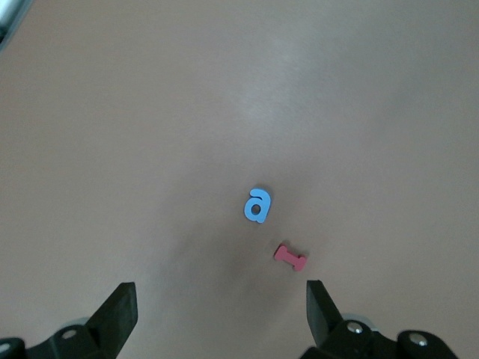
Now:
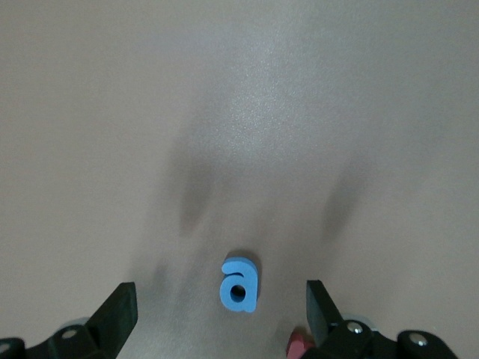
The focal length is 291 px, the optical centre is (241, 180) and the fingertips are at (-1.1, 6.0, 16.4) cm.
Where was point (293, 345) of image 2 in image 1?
[280, 249]
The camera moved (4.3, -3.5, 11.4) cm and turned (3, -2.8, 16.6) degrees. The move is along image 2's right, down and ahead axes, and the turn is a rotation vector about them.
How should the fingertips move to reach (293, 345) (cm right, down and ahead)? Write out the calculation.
Same point in image 1: (280, 249)
Lens distortion: small
Corrected for the turn = (280, 249) rotated by (-3, 2.8, -16.6) degrees = (316, 249)
Shift in y = 249 - 345 = -96 px
Pixels from centre = 249 - 180 = 69 px
Depth = (focal length * move down - pixels from centre * move ahead) / shift = (291 * (-3.5) - 69 * 11.4) / (-96) = (-1018.5 - 786.6) / (-96) = -1805.1 / (-96) = 18.8 cm
Right of the camera ~ 3.5 cm
Down from the camera ~ 10.8 cm
Offset = (right, down, depth) - fingertips = (3.5, 10.8, 18.8) - (-1.1, 6.0, 16.4) = (4.6, 4.8, 2.4) cm
Between the fingers? no
